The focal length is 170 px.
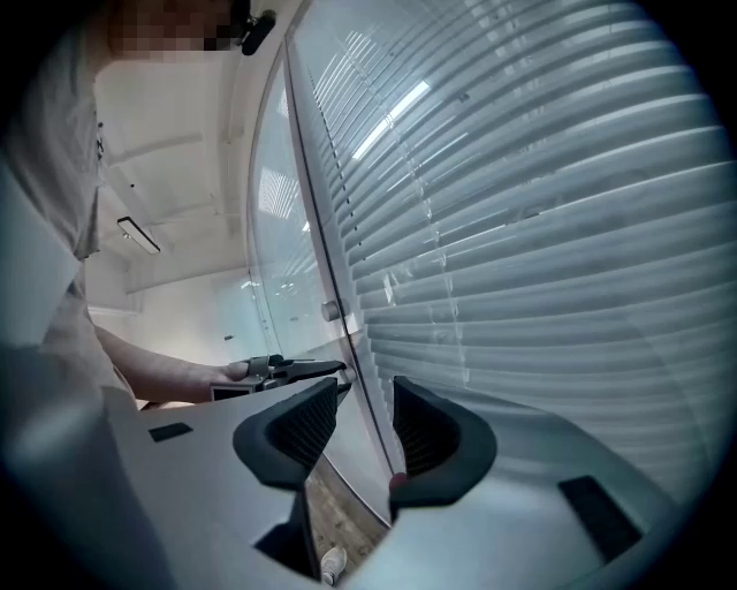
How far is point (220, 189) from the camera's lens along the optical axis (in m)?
1.42

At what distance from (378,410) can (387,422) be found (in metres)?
0.03

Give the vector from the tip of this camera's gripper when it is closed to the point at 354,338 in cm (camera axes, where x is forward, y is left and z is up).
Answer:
(15.7, 1.4, -1.5)

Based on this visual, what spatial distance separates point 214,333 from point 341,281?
4.24 m

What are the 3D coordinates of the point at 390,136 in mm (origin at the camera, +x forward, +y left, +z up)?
(152, -26, 174)

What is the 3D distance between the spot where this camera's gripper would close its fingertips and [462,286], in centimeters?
11.2

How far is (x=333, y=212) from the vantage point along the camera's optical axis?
262 mm

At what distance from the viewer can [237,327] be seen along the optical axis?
327.1 centimetres

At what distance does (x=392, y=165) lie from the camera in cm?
16.3

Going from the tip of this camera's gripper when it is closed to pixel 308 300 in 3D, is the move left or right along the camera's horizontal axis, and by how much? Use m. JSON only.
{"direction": "left", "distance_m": 0.140}

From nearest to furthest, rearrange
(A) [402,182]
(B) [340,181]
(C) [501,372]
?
(C) [501,372] < (A) [402,182] < (B) [340,181]

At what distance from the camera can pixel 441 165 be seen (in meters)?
0.12

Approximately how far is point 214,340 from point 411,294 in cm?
437.6

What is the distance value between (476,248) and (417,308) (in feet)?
0.28

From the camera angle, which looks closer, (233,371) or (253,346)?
(233,371)

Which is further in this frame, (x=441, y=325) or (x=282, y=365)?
(x=282, y=365)

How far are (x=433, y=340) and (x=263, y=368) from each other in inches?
9.32

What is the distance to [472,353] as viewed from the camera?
14.2cm

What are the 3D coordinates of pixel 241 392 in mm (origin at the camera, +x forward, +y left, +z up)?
(183, 168, -131)

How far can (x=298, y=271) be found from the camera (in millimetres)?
429

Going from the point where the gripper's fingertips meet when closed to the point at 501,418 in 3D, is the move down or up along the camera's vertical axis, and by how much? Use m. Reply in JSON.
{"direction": "down", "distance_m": 0.069}

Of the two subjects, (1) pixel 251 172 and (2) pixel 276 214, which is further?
(1) pixel 251 172

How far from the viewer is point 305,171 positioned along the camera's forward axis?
26.0cm

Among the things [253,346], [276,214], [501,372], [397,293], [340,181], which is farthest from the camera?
[253,346]

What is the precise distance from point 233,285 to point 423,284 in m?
4.41

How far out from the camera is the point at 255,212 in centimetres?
105.7

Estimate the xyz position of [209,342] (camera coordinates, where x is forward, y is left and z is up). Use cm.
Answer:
(282.6, 332.8, -102.4)
